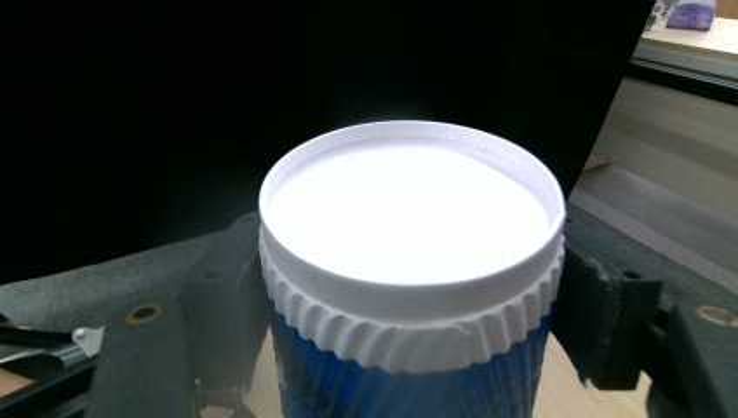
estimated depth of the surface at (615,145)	1.57 m
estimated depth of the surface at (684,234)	1.59 m
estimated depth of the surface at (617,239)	1.60 m
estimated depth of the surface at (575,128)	1.33 m
